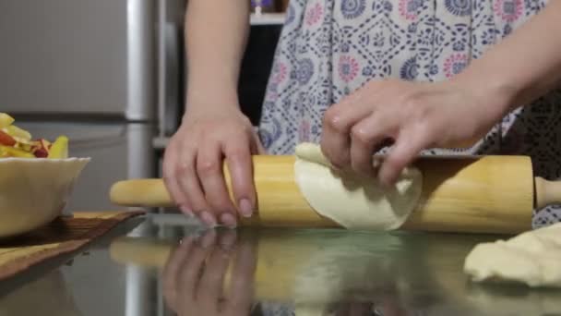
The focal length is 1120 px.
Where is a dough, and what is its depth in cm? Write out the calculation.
Position in the image: (354, 193)
Edges: (294, 173), (411, 211)
Size in the image = √((411 - 294)² + (211 - 173)²) = 123 px
Real size ≈ 9.5 cm
Distance from the camera = focal length × real size / size in the image = 1120 × 9.5 / 123 = 86.5 cm
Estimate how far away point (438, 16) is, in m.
1.058
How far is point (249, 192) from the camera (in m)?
0.890
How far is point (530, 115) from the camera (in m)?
1.014
